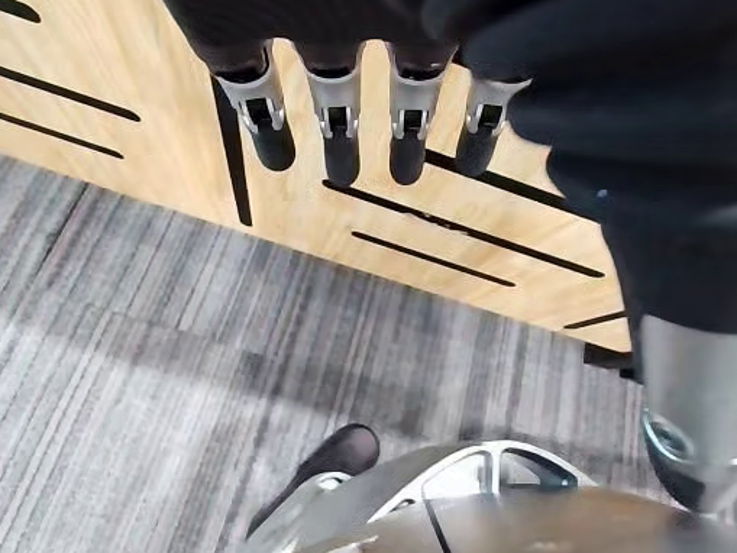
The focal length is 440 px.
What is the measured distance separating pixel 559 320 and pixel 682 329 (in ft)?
1.94

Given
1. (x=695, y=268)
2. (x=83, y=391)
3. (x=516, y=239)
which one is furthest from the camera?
(x=83, y=391)

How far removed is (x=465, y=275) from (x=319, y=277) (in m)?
0.25

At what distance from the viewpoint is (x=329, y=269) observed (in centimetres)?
71.2

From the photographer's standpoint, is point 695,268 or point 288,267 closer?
point 695,268

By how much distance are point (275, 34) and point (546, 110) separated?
0.06 m

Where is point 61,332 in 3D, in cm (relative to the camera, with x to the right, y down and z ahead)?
(-41.7, 7.6, 61.5)

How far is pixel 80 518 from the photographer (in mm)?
560

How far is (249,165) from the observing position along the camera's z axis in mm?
447

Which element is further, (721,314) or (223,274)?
(223,274)

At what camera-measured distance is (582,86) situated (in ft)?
0.18

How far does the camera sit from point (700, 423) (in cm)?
7.8

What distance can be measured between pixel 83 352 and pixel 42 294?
0.327 feet

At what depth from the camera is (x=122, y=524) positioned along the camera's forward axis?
565 millimetres

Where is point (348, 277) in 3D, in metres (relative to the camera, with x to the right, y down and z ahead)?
(-0.032, 0.001, 0.715)

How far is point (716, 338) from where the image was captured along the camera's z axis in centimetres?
6.4

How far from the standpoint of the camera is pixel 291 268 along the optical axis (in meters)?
0.70

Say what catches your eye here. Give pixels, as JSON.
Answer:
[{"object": "bench", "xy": [86, 70]}]
